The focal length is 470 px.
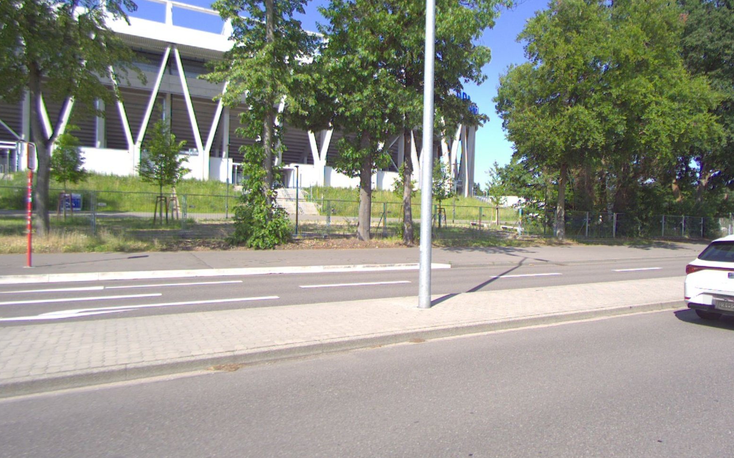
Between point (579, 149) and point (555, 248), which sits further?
point (579, 149)

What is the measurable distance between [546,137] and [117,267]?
22.2 meters

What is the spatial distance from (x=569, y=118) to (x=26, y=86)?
2293cm

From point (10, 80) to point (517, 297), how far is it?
65.4 ft

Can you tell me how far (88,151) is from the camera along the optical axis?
57.2m

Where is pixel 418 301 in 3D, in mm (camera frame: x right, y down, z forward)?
(844, 1139, 7584)

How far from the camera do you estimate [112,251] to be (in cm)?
1559

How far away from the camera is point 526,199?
45537 mm

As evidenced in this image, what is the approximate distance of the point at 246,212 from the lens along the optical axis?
19.7 meters

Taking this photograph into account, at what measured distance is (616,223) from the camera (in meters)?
36.8

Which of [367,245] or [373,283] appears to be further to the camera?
[367,245]

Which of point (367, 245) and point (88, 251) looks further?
point (367, 245)

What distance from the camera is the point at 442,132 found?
2022cm

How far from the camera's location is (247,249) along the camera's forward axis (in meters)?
17.6

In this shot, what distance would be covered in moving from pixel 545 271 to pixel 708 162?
44566 mm

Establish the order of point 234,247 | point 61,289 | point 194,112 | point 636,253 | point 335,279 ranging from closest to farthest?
point 61,289, point 335,279, point 234,247, point 636,253, point 194,112

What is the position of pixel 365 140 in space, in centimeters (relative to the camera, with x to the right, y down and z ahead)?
(-6, -387, 2102)

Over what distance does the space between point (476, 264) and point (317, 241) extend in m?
7.29

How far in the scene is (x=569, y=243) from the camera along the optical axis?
86.9 ft

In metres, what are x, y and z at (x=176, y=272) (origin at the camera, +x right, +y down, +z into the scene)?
(-5.06, 1.12, 12.71)

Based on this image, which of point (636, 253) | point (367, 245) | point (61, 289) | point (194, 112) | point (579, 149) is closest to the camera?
point (61, 289)

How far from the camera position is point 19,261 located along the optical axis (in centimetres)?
1292

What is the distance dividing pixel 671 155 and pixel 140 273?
3382 centimetres
